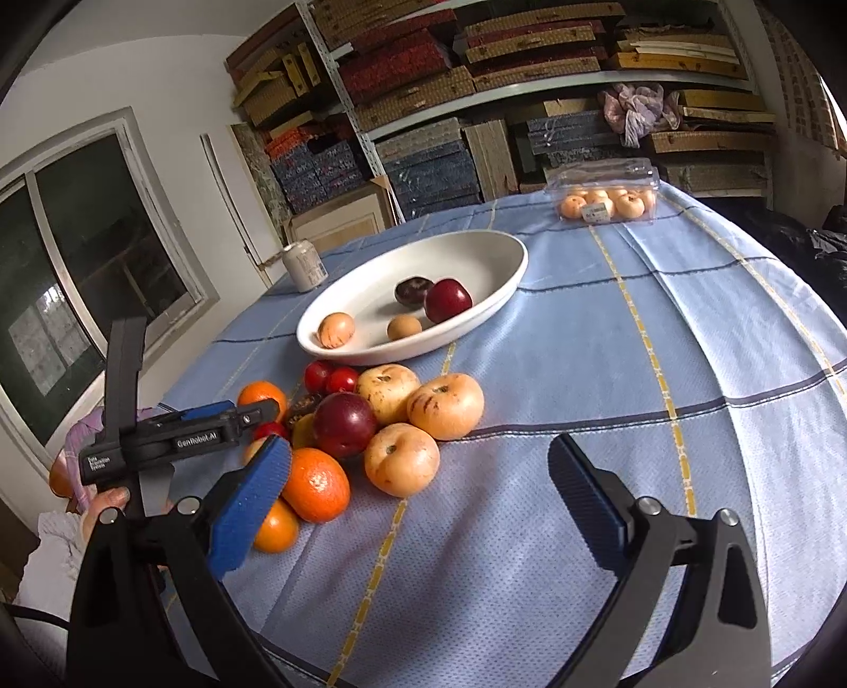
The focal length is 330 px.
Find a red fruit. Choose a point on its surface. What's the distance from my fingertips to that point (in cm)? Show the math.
Where the fingertips would meet: pixel (421, 437), depth ≈ 12.9 cm
Red fruit: pixel (445, 299), depth ≈ 26.7 cm
Forward = object depth - fingertip depth = 26.7 - 12.9 = 13.8 cm
Right of the fingertips ≈ 2.1 cm
Down from the fingertips ≈ -7.7 cm
Straight-line distance = sqrt(forward^2 + right^2 + down^2) = sqrt(13.8^2 + 2.1^2 + (-7.7)^2) = 15.9 cm
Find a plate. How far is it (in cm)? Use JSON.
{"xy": [489, 261], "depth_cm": 36.3}
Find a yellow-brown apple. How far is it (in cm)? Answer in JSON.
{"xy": [401, 457], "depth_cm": 16.5}
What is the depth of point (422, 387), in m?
0.20
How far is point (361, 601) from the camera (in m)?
0.13
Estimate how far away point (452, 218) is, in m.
0.61
